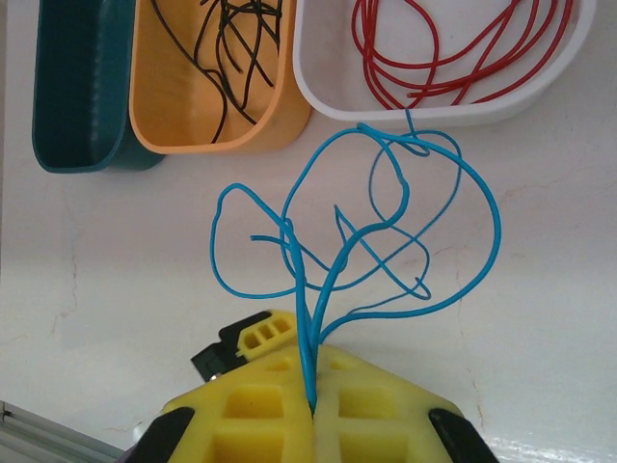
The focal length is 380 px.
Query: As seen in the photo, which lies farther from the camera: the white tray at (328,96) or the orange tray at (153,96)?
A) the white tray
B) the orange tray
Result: B) the orange tray
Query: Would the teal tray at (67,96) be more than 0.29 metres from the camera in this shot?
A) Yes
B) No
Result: A) Yes
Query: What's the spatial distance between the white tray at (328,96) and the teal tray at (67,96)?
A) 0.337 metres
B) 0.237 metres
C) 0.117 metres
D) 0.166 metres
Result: A) 0.337 metres
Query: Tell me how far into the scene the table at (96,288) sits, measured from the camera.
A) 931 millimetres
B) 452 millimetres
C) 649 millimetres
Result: B) 452 millimetres
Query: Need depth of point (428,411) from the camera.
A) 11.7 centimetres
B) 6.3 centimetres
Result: B) 6.3 centimetres
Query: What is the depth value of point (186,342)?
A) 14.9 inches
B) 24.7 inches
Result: A) 14.9 inches
